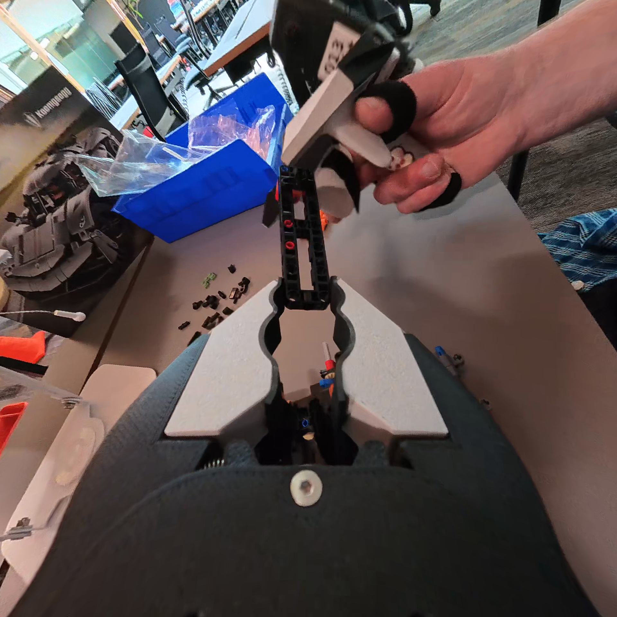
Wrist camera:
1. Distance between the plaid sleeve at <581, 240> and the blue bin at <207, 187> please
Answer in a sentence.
A string stretched from the plaid sleeve at <581, 240> to the blue bin at <207, 187> would measure 472 mm.
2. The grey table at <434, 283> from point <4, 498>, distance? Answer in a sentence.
The segment joining the grey table at <434, 283> and point <4, 498> has a length of 614 mm.
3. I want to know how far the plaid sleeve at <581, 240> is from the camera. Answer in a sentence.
The distance from the camera to the plaid sleeve at <581, 240> comes out to 273 mm.
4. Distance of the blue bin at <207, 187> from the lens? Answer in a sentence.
In this image, the depth of the blue bin at <207, 187> is roughly 394 mm.
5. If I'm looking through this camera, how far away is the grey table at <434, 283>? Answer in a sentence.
Looking through the camera, the grey table at <434, 283> is about 228 mm away.
